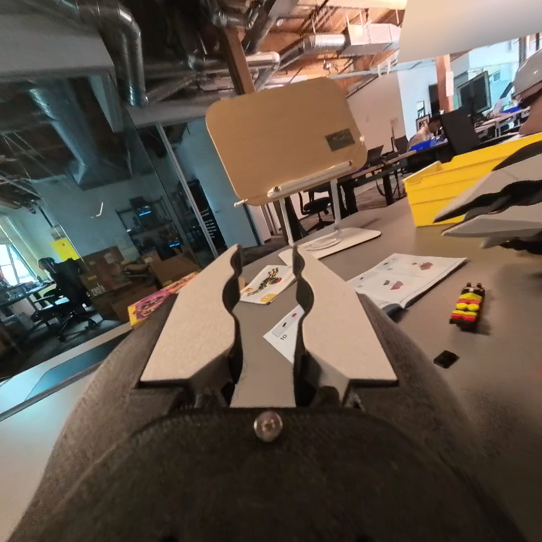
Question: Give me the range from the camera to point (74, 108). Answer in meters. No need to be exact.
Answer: Its depth is about 3.15m.

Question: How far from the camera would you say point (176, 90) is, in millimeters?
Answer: 3152mm or so.

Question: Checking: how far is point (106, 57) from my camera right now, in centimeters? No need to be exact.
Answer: It's roughly 208cm from the lens.

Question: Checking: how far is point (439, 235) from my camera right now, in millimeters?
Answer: Point (439, 235) sits about 407mm away.

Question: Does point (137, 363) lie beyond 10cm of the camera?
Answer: No.

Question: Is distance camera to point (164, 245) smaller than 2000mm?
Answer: No.

